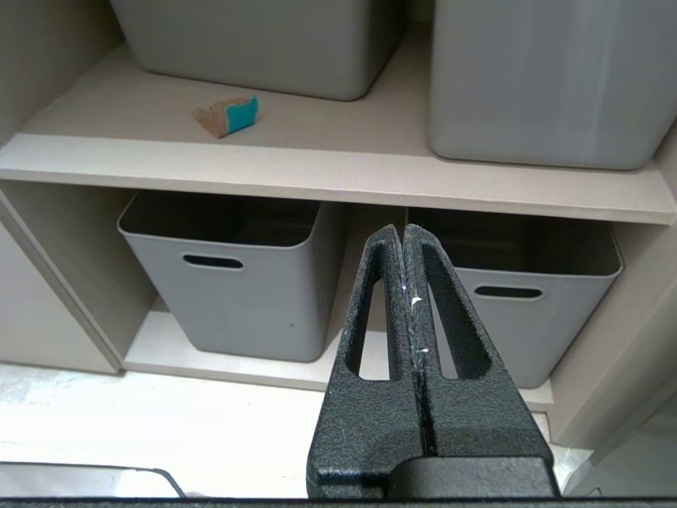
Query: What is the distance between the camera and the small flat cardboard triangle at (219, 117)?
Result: 52.7 centimeters
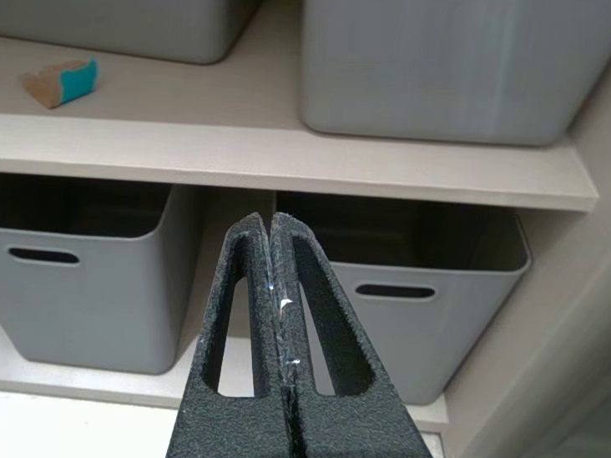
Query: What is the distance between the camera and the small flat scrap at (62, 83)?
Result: 47.7 centimeters
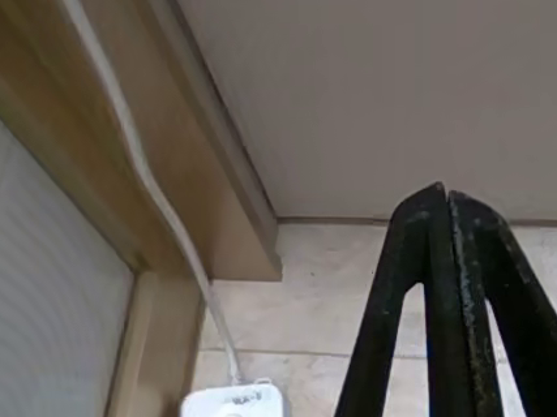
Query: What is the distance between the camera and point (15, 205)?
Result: 55.6 centimeters
